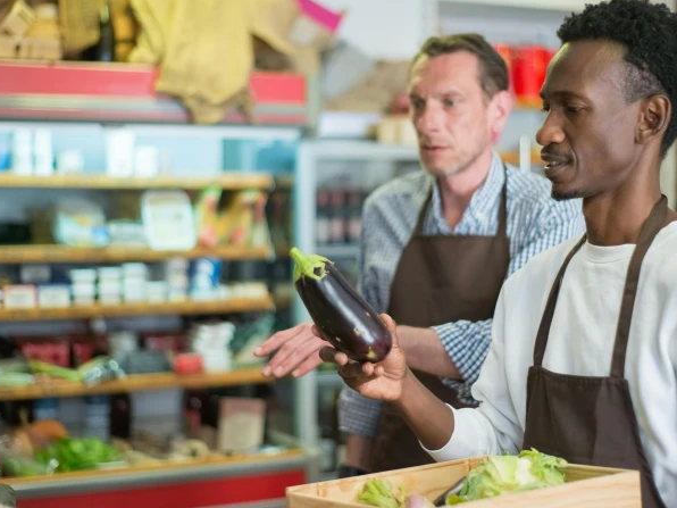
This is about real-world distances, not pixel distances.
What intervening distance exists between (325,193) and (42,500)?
205 cm

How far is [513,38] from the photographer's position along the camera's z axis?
20.4ft

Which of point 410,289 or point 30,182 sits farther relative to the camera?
point 30,182

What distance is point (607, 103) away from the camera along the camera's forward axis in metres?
1.65

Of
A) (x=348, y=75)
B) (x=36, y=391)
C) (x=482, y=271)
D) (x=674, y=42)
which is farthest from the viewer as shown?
(x=348, y=75)

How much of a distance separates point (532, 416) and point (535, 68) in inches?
172

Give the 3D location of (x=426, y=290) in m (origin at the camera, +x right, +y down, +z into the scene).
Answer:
(0.24, 0.10, 2.65)

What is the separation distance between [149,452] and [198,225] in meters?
1.06

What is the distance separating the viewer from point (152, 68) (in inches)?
169

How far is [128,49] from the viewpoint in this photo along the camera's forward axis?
437cm

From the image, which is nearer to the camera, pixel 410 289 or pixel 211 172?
pixel 410 289

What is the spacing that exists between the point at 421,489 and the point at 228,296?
3.12 metres

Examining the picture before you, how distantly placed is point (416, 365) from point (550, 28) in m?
4.40

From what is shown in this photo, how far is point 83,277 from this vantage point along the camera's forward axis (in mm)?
4420

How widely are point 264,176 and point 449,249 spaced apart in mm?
2136

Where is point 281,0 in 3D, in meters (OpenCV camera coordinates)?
(-0.27, -1.18, 4.55)

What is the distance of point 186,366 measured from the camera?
4514mm

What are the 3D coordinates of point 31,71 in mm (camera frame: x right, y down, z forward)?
(-1275, -760, 4109)

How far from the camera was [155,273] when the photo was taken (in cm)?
461

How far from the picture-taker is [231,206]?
15.4 feet

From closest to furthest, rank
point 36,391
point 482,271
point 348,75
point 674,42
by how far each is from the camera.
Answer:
point 674,42 → point 482,271 → point 36,391 → point 348,75

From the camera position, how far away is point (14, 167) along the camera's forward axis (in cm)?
429

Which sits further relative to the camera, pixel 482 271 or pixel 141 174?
pixel 141 174
